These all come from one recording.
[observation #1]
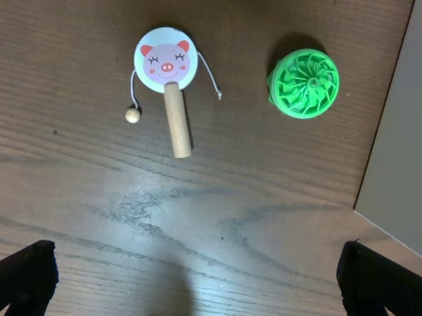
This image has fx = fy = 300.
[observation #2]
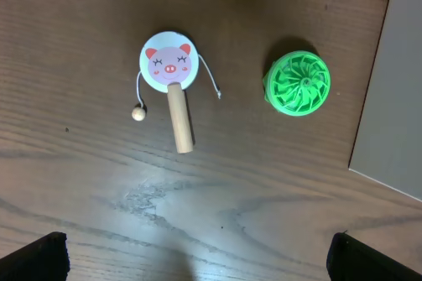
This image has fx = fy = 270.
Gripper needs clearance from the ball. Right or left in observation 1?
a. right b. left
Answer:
a.
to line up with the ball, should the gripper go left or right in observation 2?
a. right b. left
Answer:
a.
